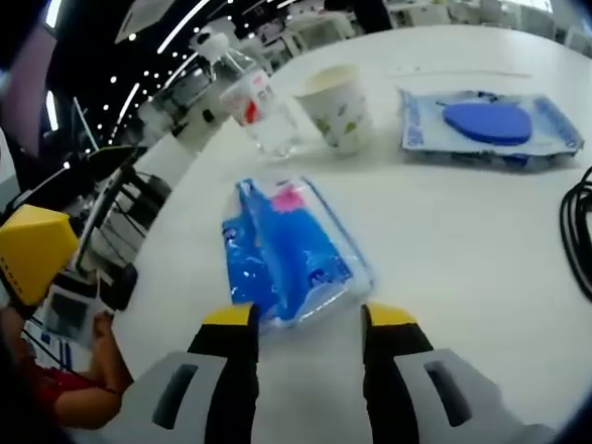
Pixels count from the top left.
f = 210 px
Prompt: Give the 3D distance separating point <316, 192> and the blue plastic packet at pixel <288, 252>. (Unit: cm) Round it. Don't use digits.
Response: seven centimetres

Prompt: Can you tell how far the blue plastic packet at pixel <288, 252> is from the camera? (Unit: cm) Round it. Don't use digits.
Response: fourteen centimetres

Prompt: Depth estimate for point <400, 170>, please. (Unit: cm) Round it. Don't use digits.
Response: sixteen centimetres

